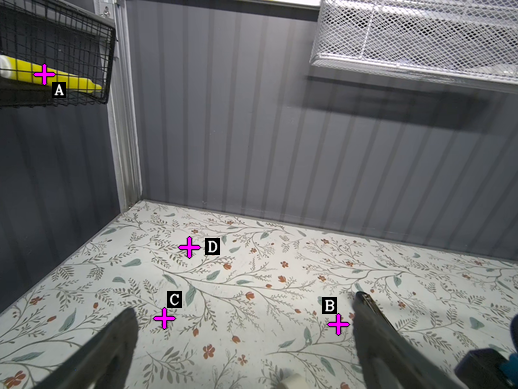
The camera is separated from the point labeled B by 351mm.
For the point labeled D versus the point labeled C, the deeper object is the point labeled D.
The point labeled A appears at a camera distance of 192mm.
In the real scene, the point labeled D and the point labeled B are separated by 299mm, point to point.
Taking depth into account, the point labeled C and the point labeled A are 306mm apart.
